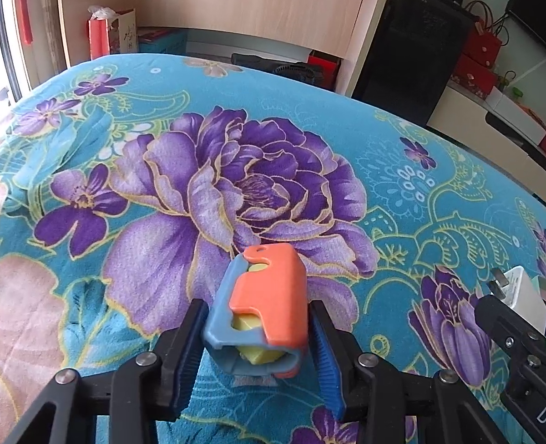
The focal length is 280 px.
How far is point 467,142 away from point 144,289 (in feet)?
4.812

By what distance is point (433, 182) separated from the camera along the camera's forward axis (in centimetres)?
24.3

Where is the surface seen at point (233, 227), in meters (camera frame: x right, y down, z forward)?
(-0.024, 0.003, 0.169)

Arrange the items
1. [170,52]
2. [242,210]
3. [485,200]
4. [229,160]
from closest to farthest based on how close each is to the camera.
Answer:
[242,210] → [229,160] → [485,200] → [170,52]

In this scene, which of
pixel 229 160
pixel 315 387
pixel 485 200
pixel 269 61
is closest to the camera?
pixel 315 387

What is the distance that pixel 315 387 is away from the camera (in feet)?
0.392

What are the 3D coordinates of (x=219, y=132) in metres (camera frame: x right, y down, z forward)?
(-0.045, -0.076, 0.225)

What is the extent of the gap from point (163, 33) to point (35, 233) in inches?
56.74

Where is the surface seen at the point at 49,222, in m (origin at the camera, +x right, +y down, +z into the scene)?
(-0.143, -0.002, 0.137)

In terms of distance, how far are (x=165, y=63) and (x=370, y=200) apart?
0.971 feet

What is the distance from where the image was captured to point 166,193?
0.569 ft

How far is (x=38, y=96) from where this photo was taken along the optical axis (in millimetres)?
223

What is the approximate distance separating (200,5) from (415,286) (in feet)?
4.741

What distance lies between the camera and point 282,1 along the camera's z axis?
3.152ft

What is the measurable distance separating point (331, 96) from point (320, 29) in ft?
3.396

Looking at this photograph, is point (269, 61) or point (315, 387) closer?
point (315, 387)

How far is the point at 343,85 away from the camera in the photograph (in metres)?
0.922

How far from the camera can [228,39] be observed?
129.4cm

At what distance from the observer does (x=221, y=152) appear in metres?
0.209

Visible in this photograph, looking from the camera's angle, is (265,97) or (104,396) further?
(265,97)

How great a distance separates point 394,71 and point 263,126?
103.2cm

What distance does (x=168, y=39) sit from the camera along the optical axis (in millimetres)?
1149

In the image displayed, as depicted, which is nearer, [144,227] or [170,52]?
[144,227]
